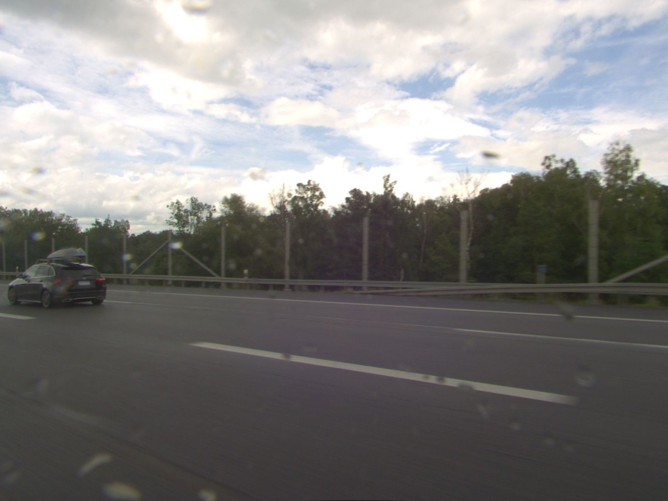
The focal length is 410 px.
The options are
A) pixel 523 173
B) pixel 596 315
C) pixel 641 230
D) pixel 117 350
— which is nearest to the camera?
pixel 117 350

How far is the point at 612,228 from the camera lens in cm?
4914

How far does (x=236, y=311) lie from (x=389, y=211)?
46602 mm

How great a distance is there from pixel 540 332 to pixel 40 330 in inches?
421

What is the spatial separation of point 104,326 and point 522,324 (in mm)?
9673

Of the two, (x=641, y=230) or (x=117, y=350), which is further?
(x=641, y=230)

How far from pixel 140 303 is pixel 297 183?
53.2m

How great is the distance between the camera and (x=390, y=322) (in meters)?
9.89

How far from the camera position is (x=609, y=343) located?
7.04m

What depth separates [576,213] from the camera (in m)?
45.9

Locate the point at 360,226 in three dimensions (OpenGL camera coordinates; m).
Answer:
(3.44, 3.07, -53.38)

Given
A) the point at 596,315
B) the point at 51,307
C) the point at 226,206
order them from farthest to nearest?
the point at 226,206, the point at 51,307, the point at 596,315

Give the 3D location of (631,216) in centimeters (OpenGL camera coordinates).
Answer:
(3162, 349, -4204)

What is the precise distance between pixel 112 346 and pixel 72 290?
7743 mm

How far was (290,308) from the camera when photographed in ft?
43.7

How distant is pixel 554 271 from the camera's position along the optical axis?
140 ft

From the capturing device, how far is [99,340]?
8.03m

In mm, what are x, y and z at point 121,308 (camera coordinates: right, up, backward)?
(-6681, -1779, -13313)

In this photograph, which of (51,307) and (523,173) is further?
(523,173)

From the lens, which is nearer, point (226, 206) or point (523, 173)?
point (523, 173)

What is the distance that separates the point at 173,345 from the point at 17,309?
961cm

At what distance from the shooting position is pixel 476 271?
51056 mm

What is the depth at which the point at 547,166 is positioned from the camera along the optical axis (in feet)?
166
